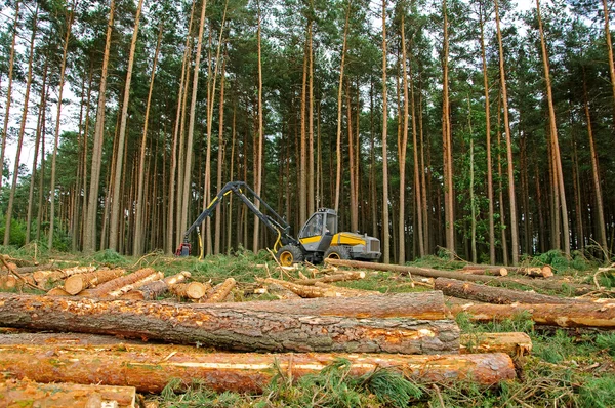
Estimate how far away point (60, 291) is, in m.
5.85
